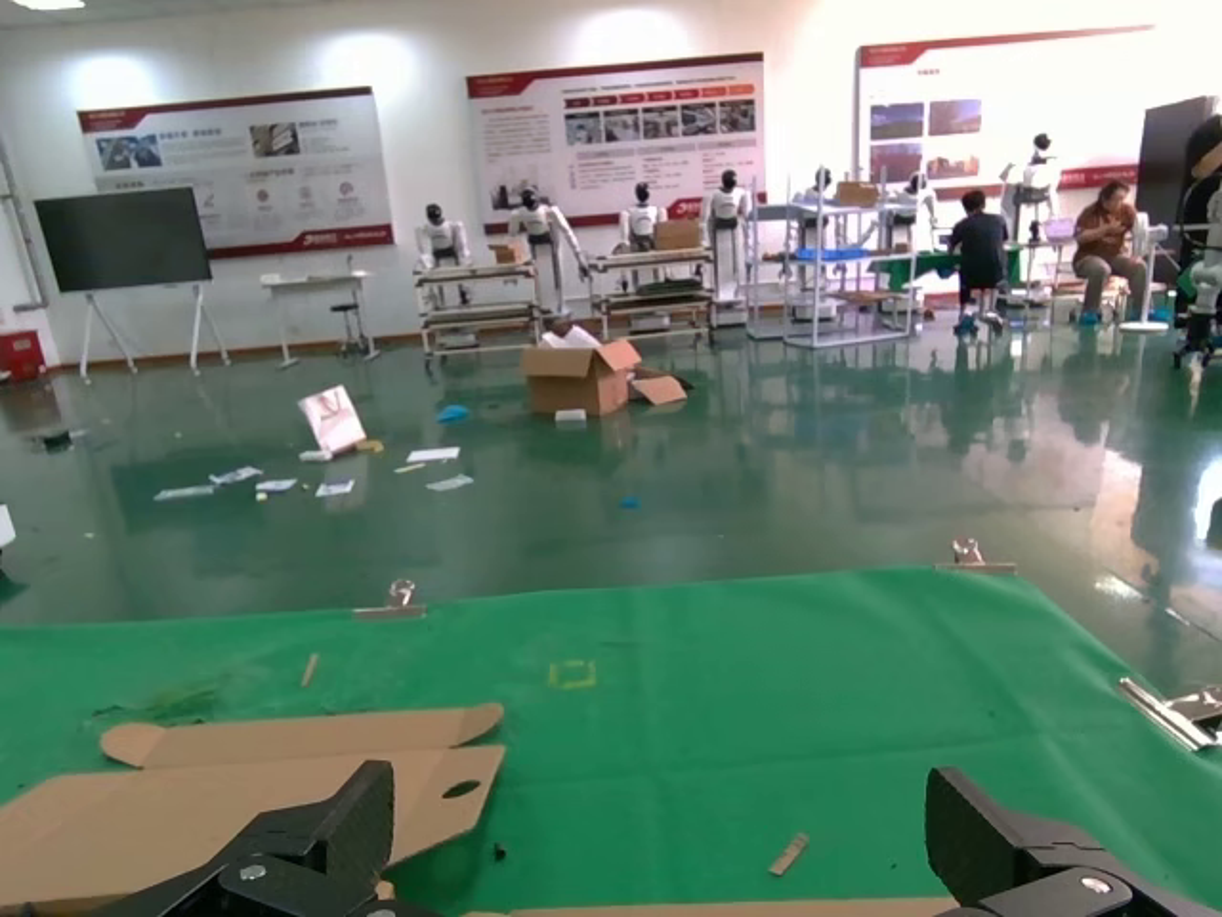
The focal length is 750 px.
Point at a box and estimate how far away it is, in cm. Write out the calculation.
Location: (566, 381)
Edge pixels: (527, 385), (626, 376)
Apparent span = √((626 − 527)² + (385 − 376)²) = 99 px
Real span ≈ 60.0 cm
Depth = focal length × real span ÷ apparent span = 750 × 60.0 ÷ 99 = 454.5 cm
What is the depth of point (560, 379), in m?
4.454
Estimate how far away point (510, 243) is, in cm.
662.0
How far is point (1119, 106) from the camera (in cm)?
613.0
